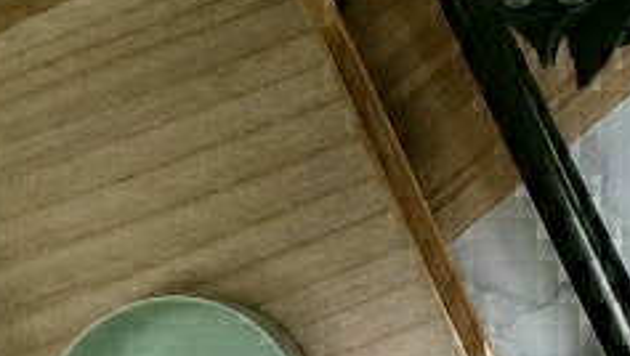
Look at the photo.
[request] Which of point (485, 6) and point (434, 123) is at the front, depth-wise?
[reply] Point (485, 6)
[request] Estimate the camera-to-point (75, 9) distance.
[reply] 42.0 centimeters
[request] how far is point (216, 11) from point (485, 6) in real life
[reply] 14.0 centimeters
